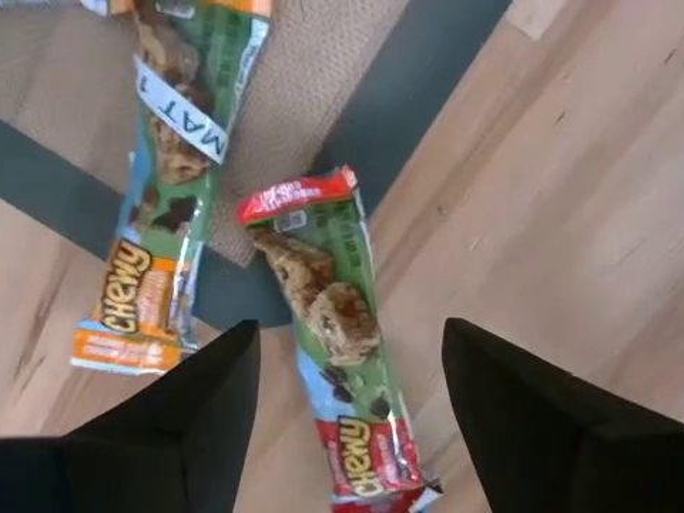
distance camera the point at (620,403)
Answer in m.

0.068m

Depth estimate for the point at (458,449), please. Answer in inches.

7.0in

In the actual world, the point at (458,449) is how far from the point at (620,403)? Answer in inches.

4.9in

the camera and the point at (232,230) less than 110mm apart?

no

